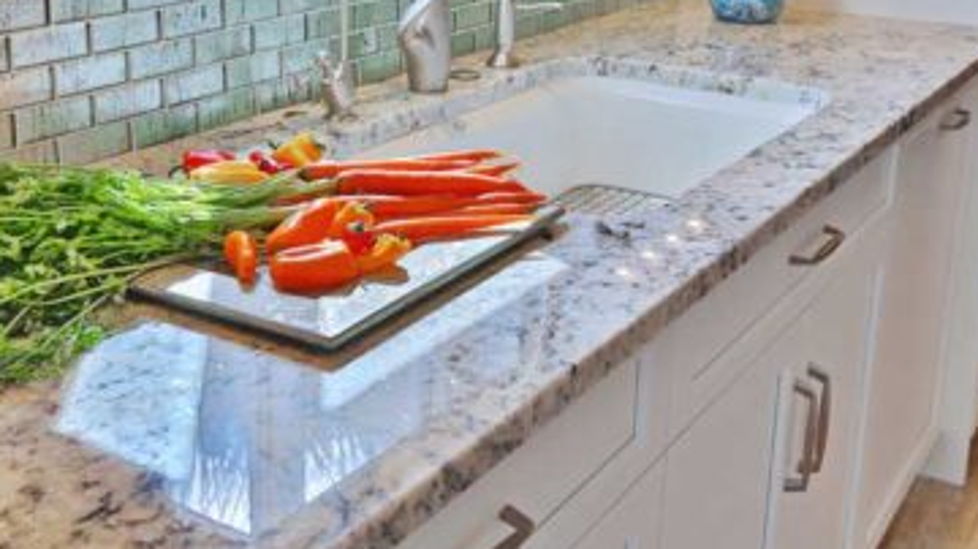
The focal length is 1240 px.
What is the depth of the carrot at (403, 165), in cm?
122.5
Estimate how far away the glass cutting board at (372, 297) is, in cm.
98.5
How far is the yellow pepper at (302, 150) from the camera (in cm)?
125.3
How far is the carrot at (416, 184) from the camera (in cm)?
120.4
